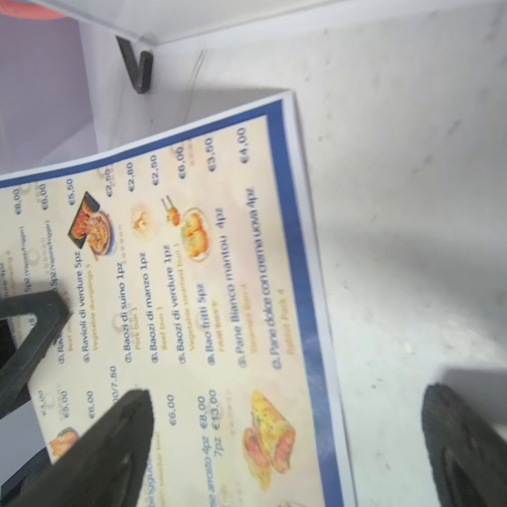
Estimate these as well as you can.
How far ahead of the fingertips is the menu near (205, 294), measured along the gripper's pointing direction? 2.6 in.
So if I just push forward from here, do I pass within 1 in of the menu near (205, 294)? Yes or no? No.
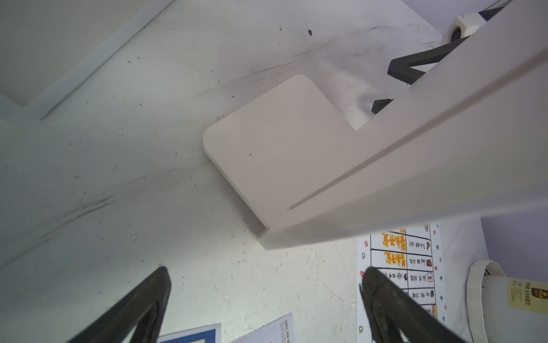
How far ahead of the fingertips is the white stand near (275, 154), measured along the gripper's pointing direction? 4.7 in.
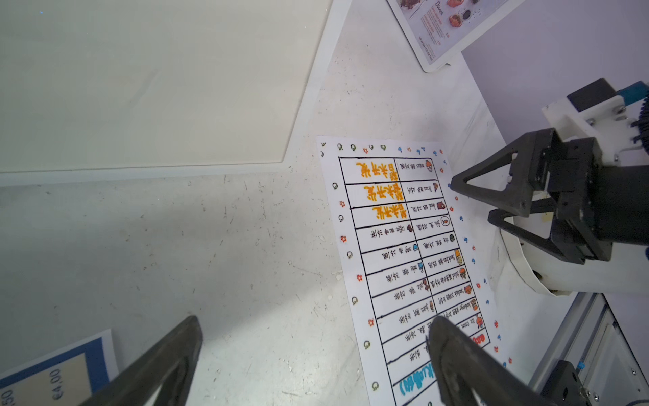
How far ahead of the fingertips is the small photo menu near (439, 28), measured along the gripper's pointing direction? 13.7 in.
